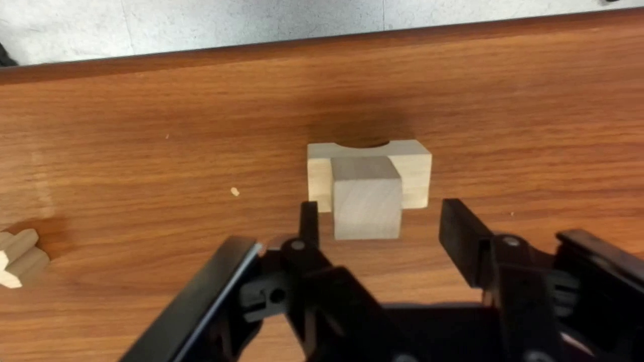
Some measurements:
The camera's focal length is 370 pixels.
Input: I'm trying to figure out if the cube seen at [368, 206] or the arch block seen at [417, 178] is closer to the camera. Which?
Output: The cube.
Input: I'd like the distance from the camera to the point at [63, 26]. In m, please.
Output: 0.900 m.
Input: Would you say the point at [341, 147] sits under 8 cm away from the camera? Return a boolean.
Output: False
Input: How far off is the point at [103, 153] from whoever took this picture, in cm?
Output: 20.7 cm.
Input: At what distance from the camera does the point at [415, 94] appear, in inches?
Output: 7.8 in.
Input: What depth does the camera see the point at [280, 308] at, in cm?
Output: 12.0 cm.
